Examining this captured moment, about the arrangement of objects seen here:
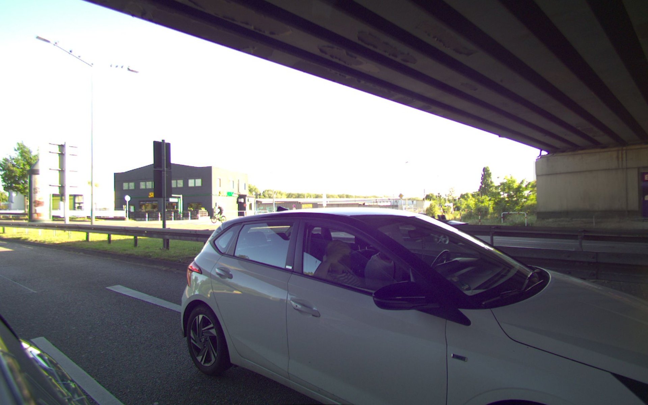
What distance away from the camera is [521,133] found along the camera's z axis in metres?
18.4

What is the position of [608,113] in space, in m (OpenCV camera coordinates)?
(11.55, -3.40, 13.46)

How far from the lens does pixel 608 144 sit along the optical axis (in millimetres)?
19707

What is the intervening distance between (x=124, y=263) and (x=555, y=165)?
23.5 meters

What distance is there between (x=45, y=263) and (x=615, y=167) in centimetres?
2659

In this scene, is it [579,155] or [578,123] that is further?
[579,155]

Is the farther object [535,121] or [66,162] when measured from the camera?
[66,162]

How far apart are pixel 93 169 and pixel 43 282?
47.8ft

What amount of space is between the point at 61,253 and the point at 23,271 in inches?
161

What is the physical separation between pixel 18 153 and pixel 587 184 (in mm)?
59370

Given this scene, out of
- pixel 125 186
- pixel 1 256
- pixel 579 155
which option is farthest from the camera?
pixel 125 186

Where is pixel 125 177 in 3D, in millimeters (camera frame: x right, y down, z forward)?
(-30049, -3643, 52275)

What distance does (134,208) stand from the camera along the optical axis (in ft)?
185

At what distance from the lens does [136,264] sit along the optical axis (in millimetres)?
9167

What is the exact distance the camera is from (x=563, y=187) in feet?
67.7

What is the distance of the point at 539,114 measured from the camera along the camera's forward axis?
13.6 m

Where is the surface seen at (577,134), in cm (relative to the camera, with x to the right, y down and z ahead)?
(1315, -333, 1714)

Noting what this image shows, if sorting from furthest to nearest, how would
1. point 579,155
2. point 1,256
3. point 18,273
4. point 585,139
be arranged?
point 579,155
point 585,139
point 1,256
point 18,273

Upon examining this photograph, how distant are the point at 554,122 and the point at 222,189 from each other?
43405mm

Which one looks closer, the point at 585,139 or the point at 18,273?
the point at 18,273

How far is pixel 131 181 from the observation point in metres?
52.1

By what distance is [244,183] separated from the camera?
5670cm

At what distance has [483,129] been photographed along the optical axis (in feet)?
51.3
